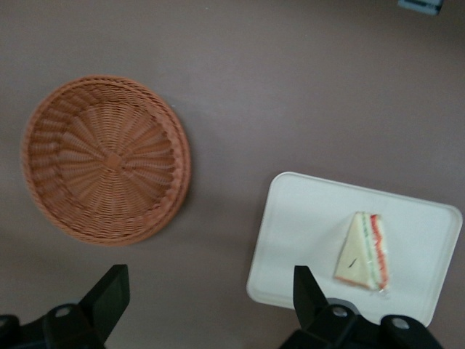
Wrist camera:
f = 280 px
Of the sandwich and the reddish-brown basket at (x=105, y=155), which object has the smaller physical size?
The sandwich
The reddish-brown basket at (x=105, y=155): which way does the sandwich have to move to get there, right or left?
Left
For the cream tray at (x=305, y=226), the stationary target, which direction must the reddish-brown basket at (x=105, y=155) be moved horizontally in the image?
Right
